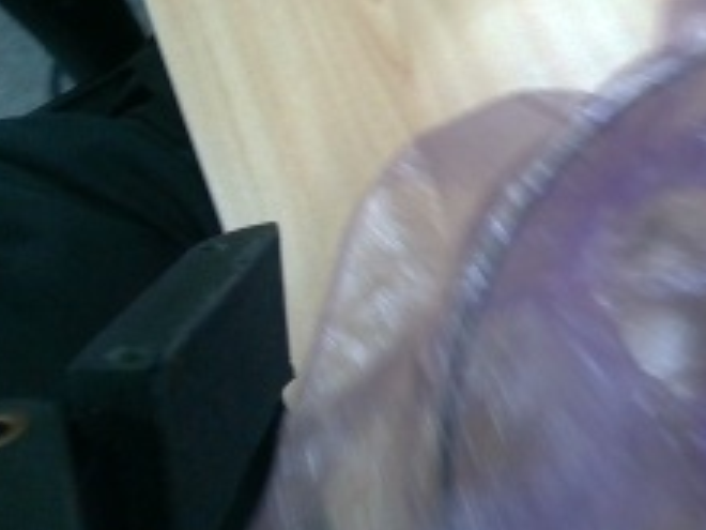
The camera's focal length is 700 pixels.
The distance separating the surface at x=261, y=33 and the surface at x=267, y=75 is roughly 21 millimetres.
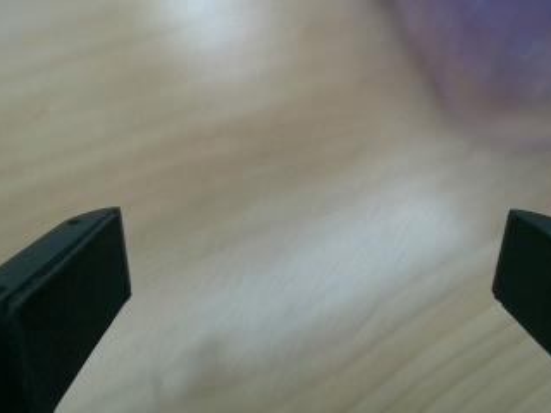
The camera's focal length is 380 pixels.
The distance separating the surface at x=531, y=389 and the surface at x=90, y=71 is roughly 264 millimetres.
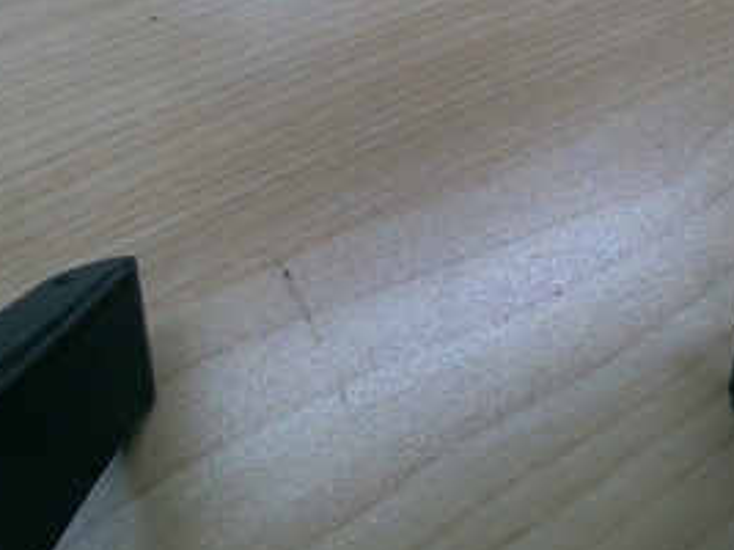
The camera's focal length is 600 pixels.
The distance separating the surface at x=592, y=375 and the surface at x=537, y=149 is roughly 46 millimetres.
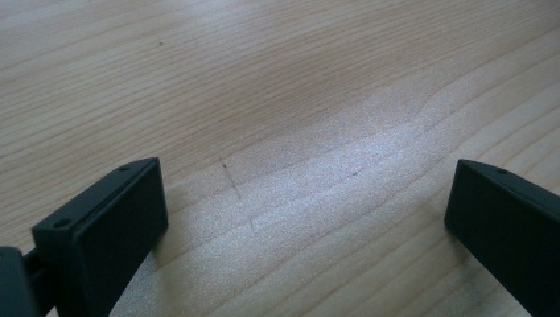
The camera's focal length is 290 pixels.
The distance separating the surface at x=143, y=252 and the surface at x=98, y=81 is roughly 88 millimetres.
